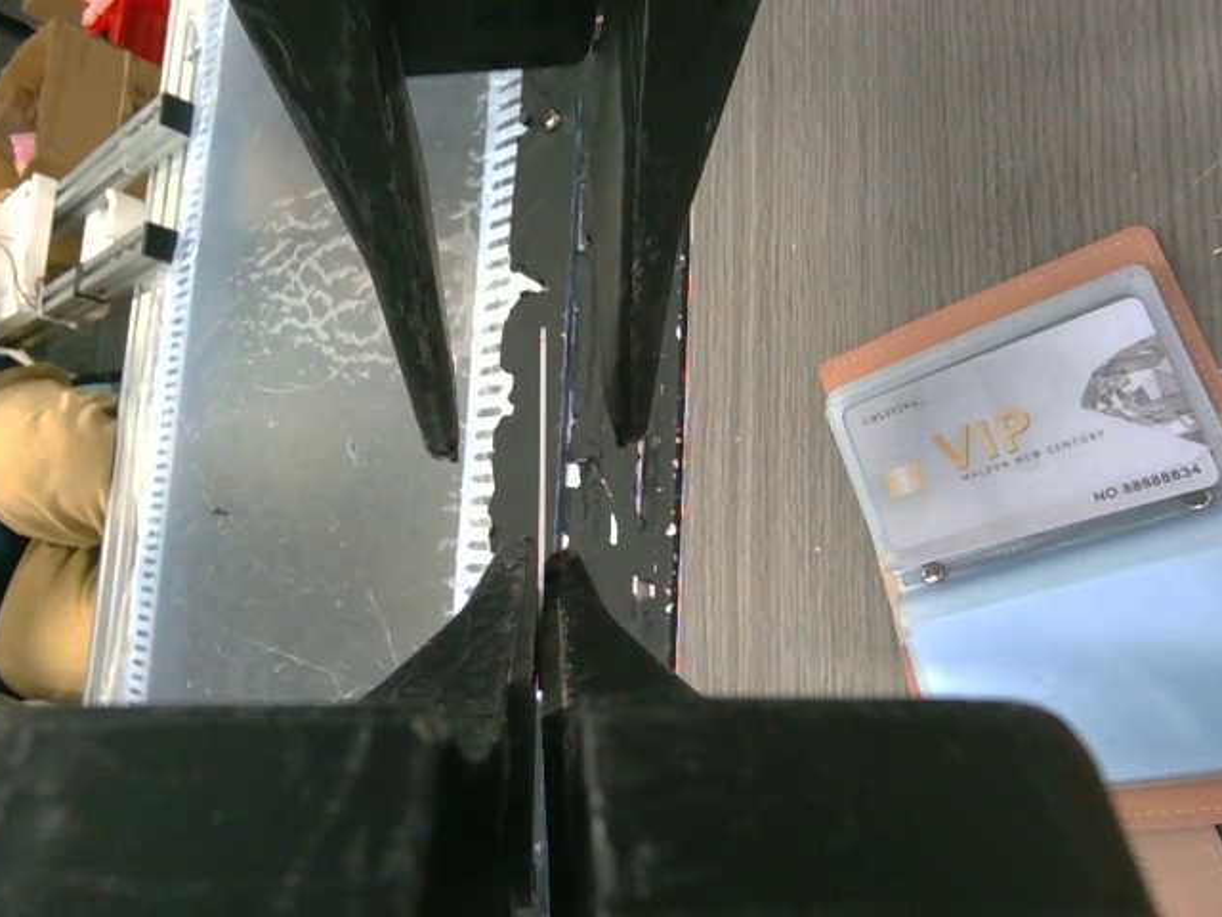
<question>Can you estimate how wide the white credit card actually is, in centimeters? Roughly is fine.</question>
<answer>roughly 5 cm</answer>
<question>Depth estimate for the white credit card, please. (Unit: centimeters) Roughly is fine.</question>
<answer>roughly 23 cm</answer>
